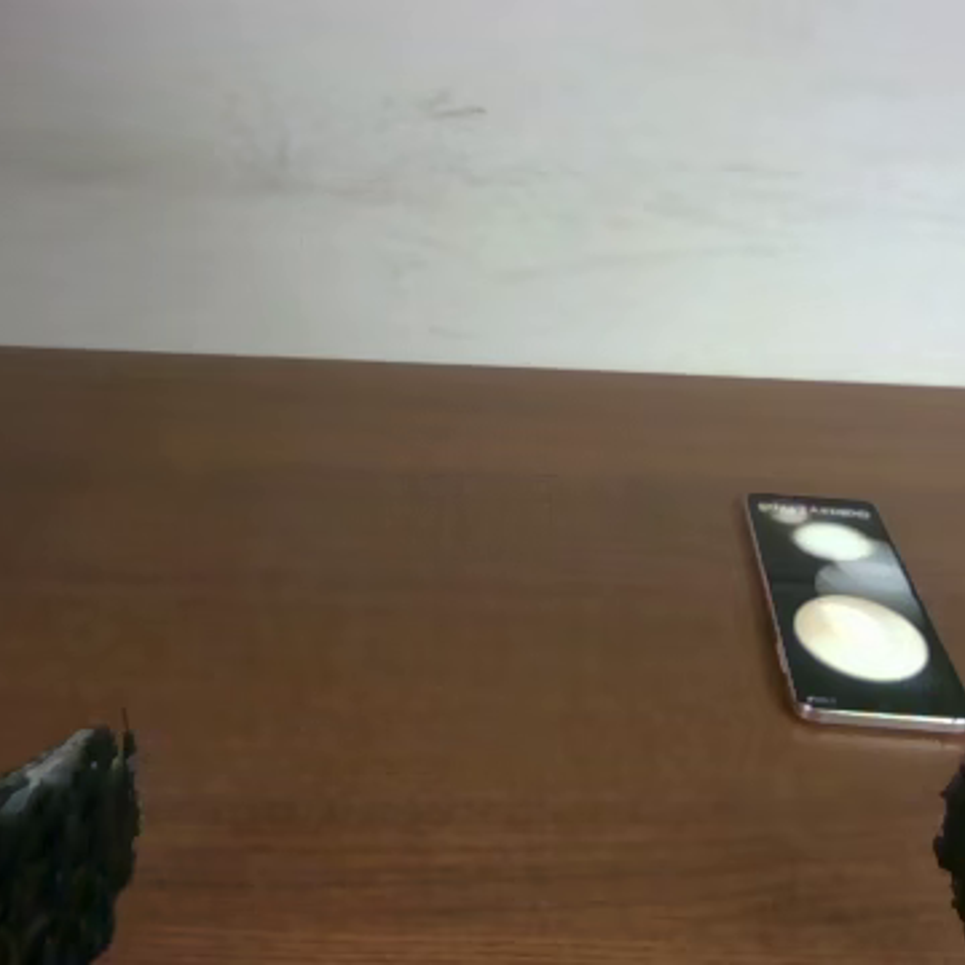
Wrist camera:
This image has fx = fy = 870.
The estimated depth of the phone seen at column 864, row 658 from the camera is 368 millimetres.
To be in line with the phone seen at column 864, row 658, the fingertips should slide 129 millimetres to the right.
